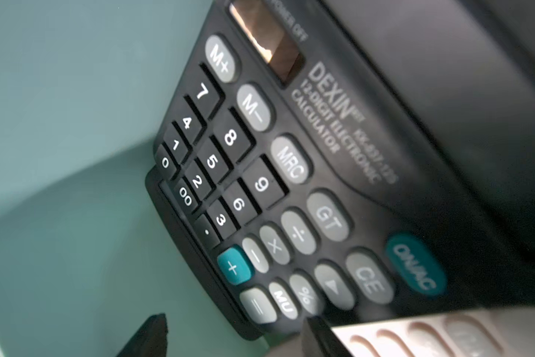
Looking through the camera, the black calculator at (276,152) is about eighty-two millimetres away.
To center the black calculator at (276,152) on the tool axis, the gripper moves twelve millimetres right and sixty millimetres up.
